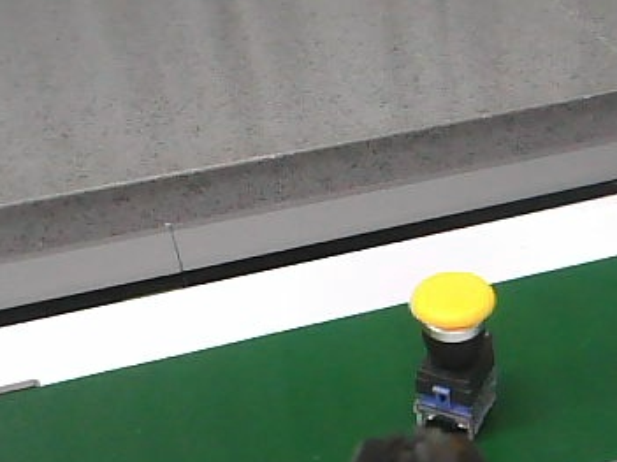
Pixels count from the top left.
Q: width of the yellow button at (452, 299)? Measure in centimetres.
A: 3.6 centimetres
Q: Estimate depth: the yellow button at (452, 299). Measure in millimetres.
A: About 367 millimetres.
